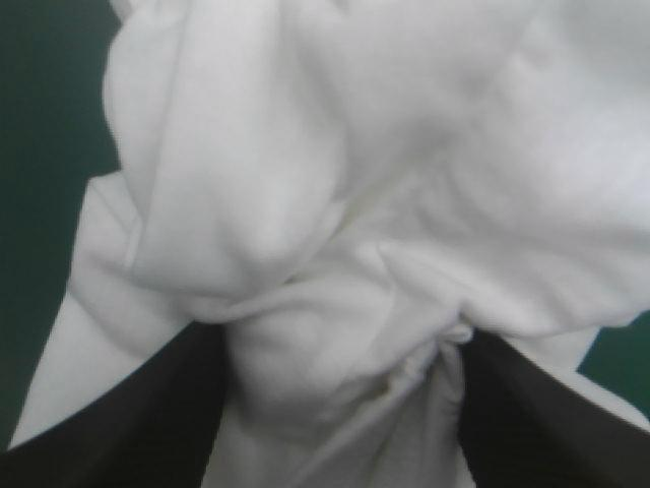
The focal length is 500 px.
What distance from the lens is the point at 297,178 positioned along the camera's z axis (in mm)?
95

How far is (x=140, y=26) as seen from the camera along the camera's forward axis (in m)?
0.10

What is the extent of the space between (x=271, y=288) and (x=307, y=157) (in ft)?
0.09

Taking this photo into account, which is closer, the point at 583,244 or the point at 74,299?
the point at 583,244

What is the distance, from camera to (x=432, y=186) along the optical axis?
9.7 cm

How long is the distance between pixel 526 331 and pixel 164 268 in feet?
0.23

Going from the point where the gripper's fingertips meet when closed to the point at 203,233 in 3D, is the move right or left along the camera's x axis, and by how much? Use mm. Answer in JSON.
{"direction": "left", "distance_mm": 24}

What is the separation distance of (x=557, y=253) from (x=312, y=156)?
4.9 centimetres

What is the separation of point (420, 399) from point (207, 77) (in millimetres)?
81

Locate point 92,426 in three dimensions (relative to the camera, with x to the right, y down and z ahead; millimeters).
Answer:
(-34, 31, 76)

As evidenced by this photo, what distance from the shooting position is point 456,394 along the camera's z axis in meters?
0.11

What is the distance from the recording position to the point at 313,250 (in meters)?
0.10

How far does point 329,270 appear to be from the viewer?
103 millimetres

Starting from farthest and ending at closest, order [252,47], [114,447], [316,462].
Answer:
[316,462] > [252,47] > [114,447]

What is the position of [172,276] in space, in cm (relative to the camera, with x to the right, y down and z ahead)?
(-3.0, 1.1, 9.8)

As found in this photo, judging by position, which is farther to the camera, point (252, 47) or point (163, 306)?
point (163, 306)

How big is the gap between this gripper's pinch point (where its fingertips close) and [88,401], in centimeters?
6.0

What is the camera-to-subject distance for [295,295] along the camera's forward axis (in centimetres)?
10.3

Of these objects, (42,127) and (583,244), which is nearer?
(583,244)

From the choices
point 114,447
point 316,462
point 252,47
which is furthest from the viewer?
point 316,462

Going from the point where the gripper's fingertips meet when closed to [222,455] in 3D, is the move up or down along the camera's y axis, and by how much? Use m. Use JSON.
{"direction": "down", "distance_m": 0.025}

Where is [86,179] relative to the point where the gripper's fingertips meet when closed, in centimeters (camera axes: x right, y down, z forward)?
(-5.9, -4.2, 0.0)

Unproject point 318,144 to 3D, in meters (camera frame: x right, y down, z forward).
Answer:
(-0.001, -0.014, 0.095)

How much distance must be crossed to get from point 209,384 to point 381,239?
4.9 cm

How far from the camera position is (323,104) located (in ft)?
0.31

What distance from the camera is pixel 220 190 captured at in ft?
0.30

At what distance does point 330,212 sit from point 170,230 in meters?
0.03
